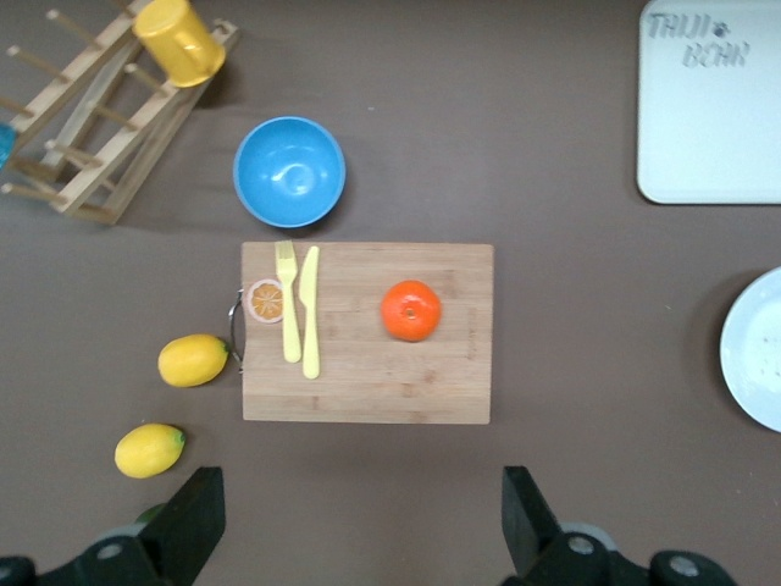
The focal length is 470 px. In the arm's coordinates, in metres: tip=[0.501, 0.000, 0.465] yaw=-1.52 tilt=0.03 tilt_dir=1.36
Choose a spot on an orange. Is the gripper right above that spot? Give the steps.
Orange: pixel (411, 310)
Going straight down, the gripper lands at: (397, 323)
Error right in the picture ≈ 0.017 m
Error up in the picture ≈ 0.015 m
Picture right, in the arm's axes = (cos(yaw), sin(yaw)) = (cos(-1.52), sin(-1.52)) = (0.051, -0.999)
Picture up, in the arm's axes = (-sin(yaw), cos(yaw)) = (0.999, 0.051)
Move = error right × picture right + error up × picture up = 0.017 × (0.051, -0.999) + 0.015 × (0.999, 0.051) = (0.016, -0.016) m
New position = tip + move = (0.501, 0.000) + (0.016, -0.016) = (0.517, -0.016) m
Length of the move = √(0.016² + (-0.016)²) = 0.023 m
Lined up (within 0.02 m)? 0.023 ≥ 0.02, so no
